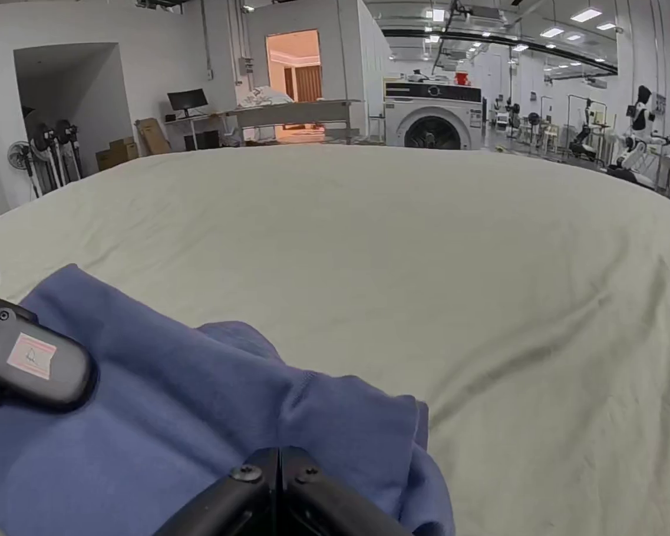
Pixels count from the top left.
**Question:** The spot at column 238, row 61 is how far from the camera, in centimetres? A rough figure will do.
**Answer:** About 586 centimetres from the camera.

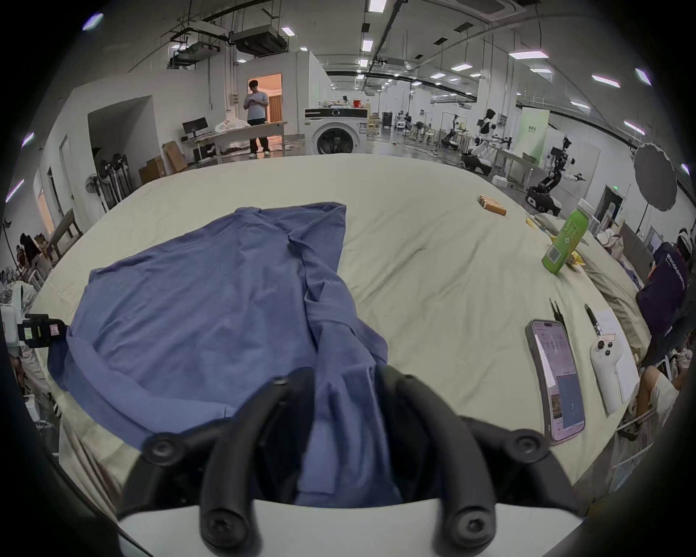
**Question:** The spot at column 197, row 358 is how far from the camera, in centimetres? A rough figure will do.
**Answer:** About 17 centimetres from the camera.

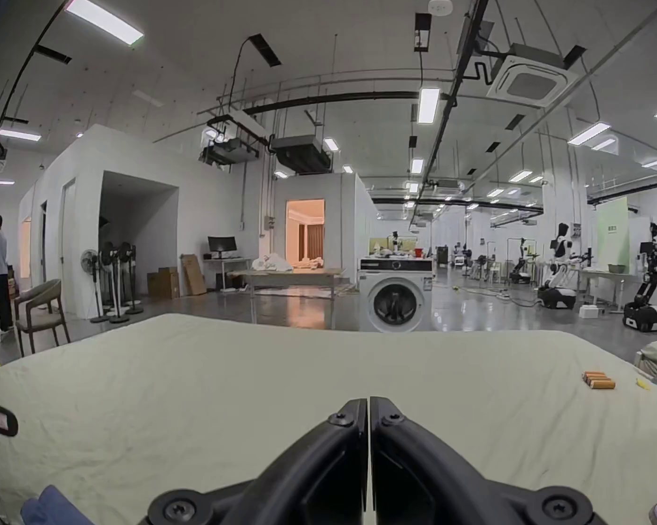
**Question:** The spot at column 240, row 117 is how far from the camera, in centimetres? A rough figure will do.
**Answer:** About 441 centimetres from the camera.

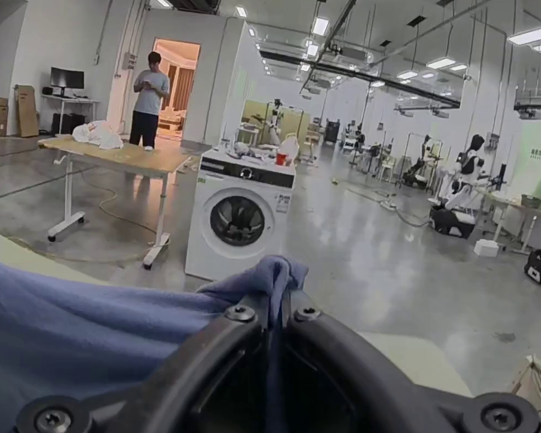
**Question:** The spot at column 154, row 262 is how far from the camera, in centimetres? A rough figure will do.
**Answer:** About 214 centimetres from the camera.

